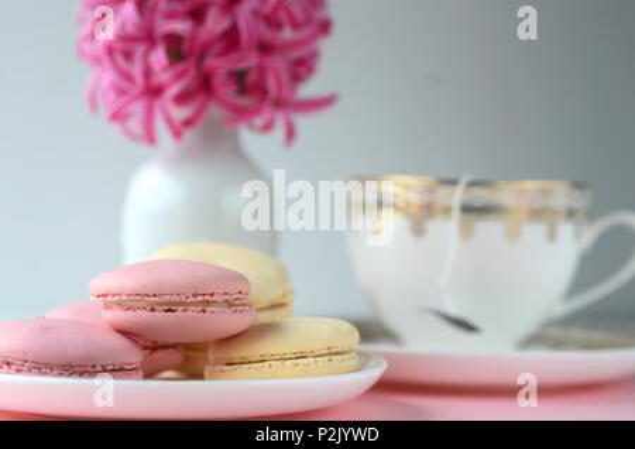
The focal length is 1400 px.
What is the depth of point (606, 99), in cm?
72.3
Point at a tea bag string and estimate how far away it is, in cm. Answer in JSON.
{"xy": [453, 243], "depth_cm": 49.8}
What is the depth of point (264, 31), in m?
0.55
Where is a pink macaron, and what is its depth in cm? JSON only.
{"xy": [174, 301], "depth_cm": 38.9}
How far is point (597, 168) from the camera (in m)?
0.73
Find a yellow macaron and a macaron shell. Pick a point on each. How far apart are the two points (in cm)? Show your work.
Yellow macaron: at (285, 350), depth ~ 39.4 cm
Macaron shell: at (170, 281), depth ~ 38.9 cm
Difference in the image plane ~ 3.7 cm
Depth difference = 39.4 - 38.9 = 0.5 cm
Straight-line distance = sqrt(difference in the image plane**2 + depth difference**2) = sqrt(3.7**2 + 0.5**2) = 3.7 cm
